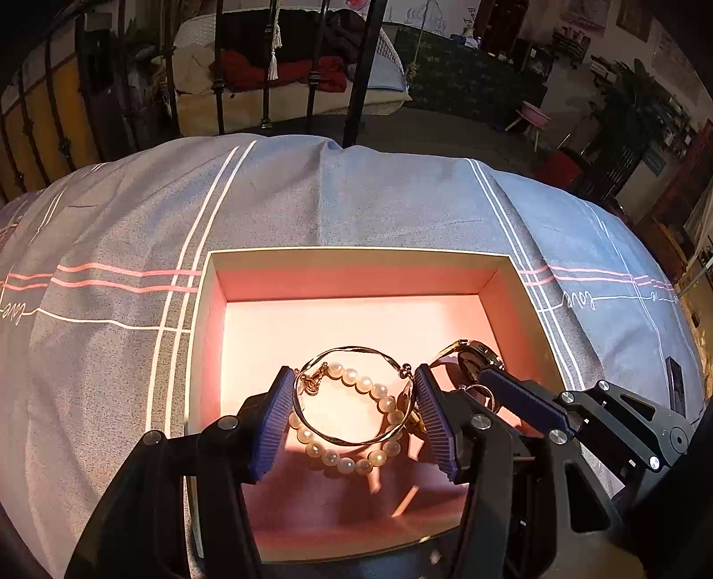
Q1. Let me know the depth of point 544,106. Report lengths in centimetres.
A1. 184.7 cm.

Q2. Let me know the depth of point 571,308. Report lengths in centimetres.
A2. 20.7 cm.

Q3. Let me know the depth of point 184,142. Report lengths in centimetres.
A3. 24.3 cm.

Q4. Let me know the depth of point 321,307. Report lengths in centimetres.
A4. 18.0 cm.

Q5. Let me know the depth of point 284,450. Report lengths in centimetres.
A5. 13.0 cm.

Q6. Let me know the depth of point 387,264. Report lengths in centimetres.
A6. 16.5 cm.

